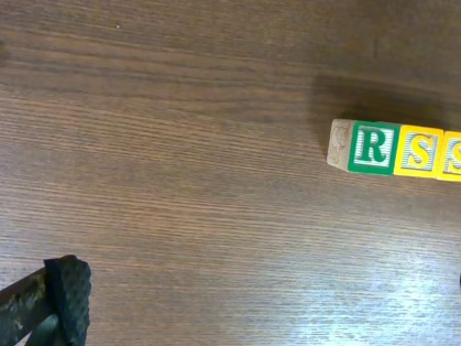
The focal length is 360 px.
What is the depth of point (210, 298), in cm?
23.0
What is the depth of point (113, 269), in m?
0.21
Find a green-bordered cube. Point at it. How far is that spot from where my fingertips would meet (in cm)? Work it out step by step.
Where the fingertips would meet: pixel (261, 274), depth: about 9.5 cm
Green-bordered cube: pixel (363, 146), depth: about 20.5 cm
Forward = object depth - fingertip depth = 20.5 - 9.5 = 11.0 cm
Right of the fingertips: about 5.8 cm
Down from the fingertips: about -3.5 cm
Straight-line distance = sqrt(forward^2 + right^2 + down^2) = sqrt(11.0^2 + 5.8^2 + (-3.5)^2) = 12.9 cm
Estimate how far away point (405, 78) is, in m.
0.24
